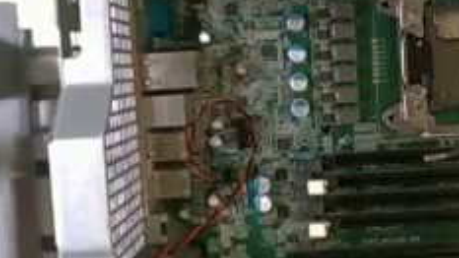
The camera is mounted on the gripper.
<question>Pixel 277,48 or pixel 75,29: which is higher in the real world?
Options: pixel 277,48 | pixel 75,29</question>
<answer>pixel 75,29</answer>
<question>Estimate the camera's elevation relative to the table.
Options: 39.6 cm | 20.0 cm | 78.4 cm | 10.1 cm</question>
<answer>39.6 cm</answer>
